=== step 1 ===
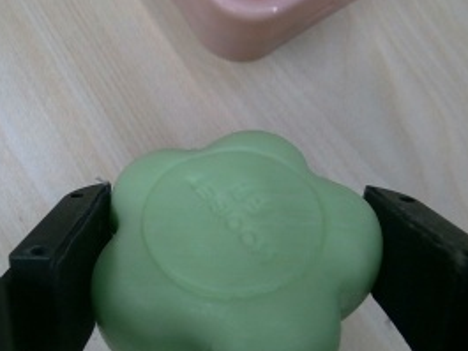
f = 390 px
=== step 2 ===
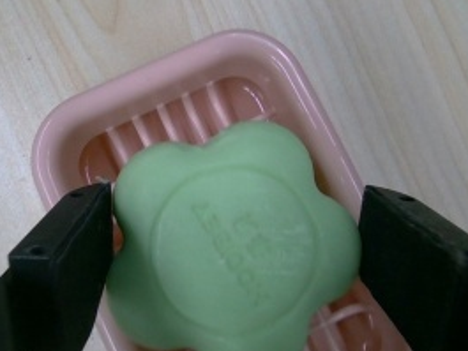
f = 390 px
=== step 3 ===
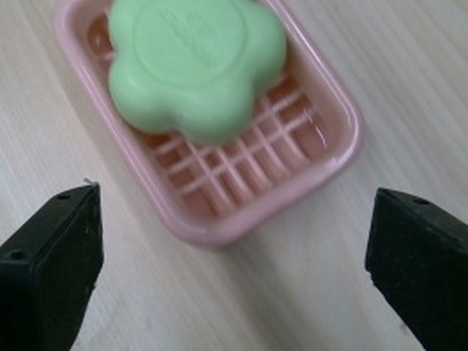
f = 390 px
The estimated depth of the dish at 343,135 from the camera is 14.7 cm.
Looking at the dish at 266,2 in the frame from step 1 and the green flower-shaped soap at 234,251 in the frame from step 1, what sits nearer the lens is the green flower-shaped soap.
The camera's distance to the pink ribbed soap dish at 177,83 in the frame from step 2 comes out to 11.1 cm.
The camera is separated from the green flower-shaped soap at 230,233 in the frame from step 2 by 8.7 cm.
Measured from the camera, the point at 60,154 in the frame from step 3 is 17.3 cm away.
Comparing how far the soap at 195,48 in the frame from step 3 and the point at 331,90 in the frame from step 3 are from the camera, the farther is the point at 331,90 in the frame from step 3.
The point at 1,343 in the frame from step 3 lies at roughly 6.2 cm from the camera.
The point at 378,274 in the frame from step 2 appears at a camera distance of 8.7 cm.
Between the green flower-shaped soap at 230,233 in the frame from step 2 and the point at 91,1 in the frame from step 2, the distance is 11.1 cm.
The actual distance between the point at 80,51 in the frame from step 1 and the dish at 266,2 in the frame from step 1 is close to 7.9 cm.
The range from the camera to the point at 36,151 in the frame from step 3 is 17.3 cm.
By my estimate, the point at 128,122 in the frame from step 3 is 13.9 cm from the camera.
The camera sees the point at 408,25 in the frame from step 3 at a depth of 18.7 cm.
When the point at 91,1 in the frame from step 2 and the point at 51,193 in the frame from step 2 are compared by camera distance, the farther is the point at 91,1 in the frame from step 2.
